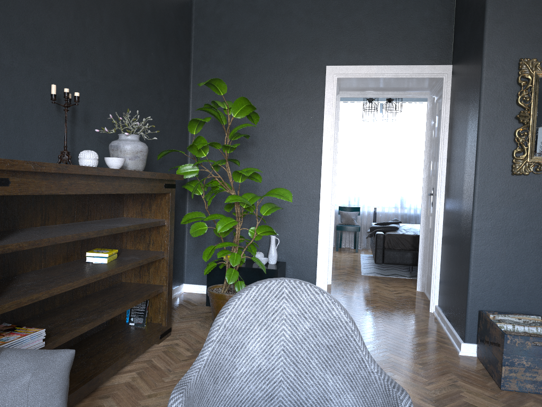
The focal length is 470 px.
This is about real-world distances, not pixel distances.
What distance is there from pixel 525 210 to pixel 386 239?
3115mm

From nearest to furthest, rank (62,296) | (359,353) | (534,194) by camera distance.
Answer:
(359,353) → (62,296) → (534,194)

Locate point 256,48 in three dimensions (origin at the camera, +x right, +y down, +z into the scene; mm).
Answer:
(-138, -1591, 4602)

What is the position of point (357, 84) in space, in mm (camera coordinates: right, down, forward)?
(912, -1340, 4977)

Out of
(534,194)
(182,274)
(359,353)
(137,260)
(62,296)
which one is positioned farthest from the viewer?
(182,274)

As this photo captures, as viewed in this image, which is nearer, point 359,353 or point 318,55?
point 359,353

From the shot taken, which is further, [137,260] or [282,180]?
[282,180]

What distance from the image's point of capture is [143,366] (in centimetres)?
282

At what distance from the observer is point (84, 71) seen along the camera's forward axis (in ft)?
9.62

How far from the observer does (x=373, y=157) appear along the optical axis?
29.0 feet

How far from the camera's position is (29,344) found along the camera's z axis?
77.0 inches

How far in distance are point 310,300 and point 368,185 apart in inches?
300

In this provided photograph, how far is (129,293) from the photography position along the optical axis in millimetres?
3085

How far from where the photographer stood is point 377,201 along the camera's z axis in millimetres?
8904

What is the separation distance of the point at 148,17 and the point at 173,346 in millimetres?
2546

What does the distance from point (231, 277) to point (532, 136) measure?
2.27m

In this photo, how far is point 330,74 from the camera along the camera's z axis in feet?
14.6

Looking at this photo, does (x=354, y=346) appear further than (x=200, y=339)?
No

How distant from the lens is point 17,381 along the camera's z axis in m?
1.25

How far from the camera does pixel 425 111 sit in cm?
864

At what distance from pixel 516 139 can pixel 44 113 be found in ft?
9.61

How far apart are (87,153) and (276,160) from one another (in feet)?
7.51

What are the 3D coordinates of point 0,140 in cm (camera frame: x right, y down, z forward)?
(-131, -34, 227)
